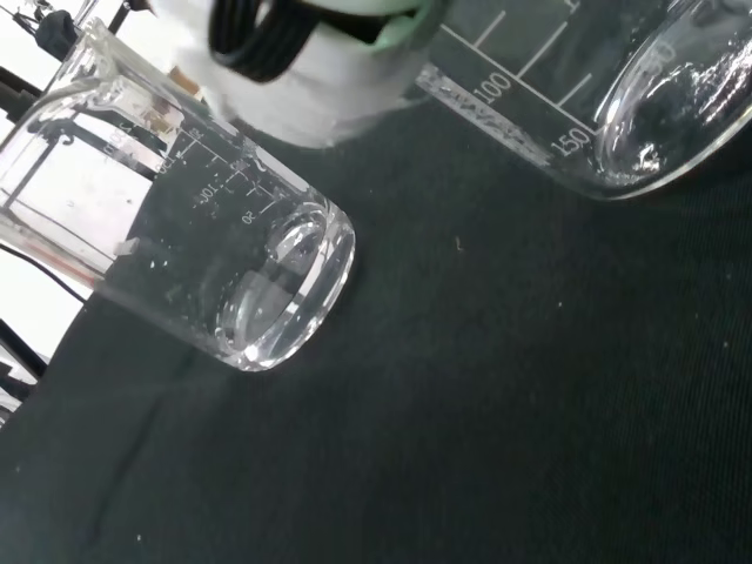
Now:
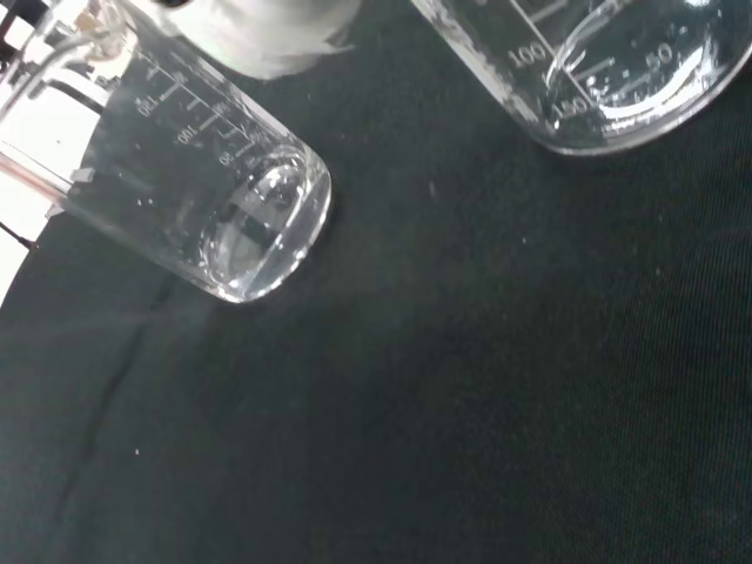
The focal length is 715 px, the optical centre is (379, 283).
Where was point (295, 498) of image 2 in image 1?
out of view
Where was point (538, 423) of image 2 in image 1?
[570, 541]
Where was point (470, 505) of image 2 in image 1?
out of view
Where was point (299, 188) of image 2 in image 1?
[319, 247]
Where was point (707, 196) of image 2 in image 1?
out of view
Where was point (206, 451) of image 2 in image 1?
[200, 546]
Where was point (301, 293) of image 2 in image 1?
[314, 363]
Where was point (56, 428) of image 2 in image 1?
[69, 506]
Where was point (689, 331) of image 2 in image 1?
out of view
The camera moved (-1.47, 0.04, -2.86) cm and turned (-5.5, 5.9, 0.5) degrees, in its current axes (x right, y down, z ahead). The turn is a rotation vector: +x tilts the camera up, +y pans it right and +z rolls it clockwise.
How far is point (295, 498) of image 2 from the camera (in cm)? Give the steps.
Same point in image 1: out of view, so can't triangulate
Estimated depth ≈ 18.9 cm
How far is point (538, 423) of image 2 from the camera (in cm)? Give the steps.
Same point in image 1: (570, 541)
Lens distortion: small
Without the rotation = (570, 541) rotated by (5.5, -5.9, -0.5) degrees = (490, 460)
Disparity in x = 490 - 538 = -48 px
Pixels from centre = 490 - 379 = 111 px
Depth = (focal length · move right - pixels from centre · move ahead) / disparity = (715 · (-1.47) - 111 · (-2.86)) / (-48) = (-1051.05 - (-317.46)) / (-48) = -733.59 / (-48) = 15.3 cm
